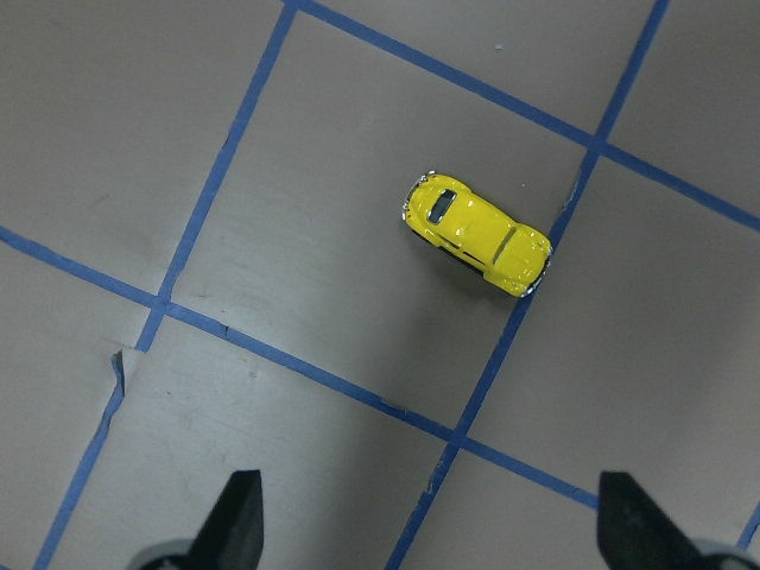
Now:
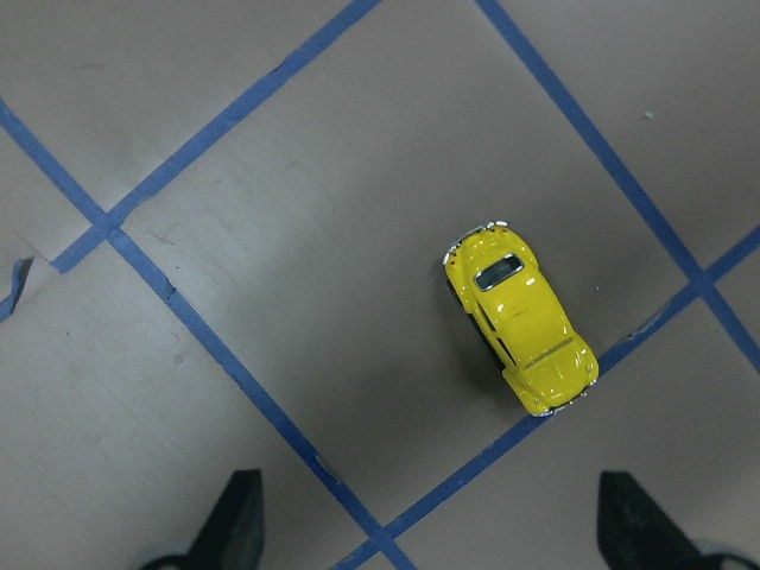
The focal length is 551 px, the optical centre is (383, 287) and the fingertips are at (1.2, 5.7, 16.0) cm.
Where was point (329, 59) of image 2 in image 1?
[259, 117]
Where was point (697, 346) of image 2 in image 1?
[616, 192]
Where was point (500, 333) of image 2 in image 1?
[463, 247]
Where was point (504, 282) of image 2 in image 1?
[448, 210]
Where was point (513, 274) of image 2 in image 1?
[452, 202]
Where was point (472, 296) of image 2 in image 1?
[433, 233]
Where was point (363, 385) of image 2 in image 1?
[391, 333]
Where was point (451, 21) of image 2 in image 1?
[332, 50]
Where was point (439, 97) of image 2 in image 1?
[347, 106]
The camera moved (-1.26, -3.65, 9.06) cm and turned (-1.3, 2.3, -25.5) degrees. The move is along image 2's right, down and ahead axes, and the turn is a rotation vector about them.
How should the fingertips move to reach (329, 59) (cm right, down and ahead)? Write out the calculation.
In image 1: (259, 117)
Lens distortion: small
Without the rotation = (259, 117) rotated by (1.3, -2.3, 25.5) degrees = (325, 60)
Shift in x = 325 - 329 = -4 px, too small to triangulate
Depth ≈ 30.1 cm
Right of the camera = (x - centre x) * depth / focal length = (329 - 383) * 30.1 / 551 = -2.9 cm
Down from the camera = (y - centre y) * depth / focal length = (59 - 287) * 30.1 / 551 = -12.5 cm
Offset = (right, down, depth) - fingertips = (-2.9, -12.5, 30.1) - (1.2, 5.7, 16.0) = (-4.1, -18.2, 14.1) cm
Is that point where the fingertips would close? no
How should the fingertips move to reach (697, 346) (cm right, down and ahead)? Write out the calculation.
In image 1: (616, 192)
Lens distortion: small
Without the rotation = (616, 192) rotated by (1.3, -2.3, 25.5) degrees = (612, 285)
Shift in x = 612 - 697 = -85 px
Pixels from centre = 612 - 383 = 229 px
Depth = (focal length * move right - pixels from centre * move ahead) / shift = (551 * (-1.26) - 229 * 9.06) / (-85) = (-694.26 - 2074.74) / (-85) = -2769 / (-85) = 32.6 cm
Right of the camera = (x - centre x) * depth / focal length = (697 - 383) * 32.6 / 551 = 18.6 cm
Down from the camera = (y - centre y) * depth / focal length = (346 - 287) * 32.6 / 551 = 3.5 cm
Offset = (right, down, depth) - fingertips = (18.6, 3.5, 32.6) - (1.2, 5.7, 16.0) = (17.4, -2.2, 16.6) cm
Is that point where the fingertips would close? no
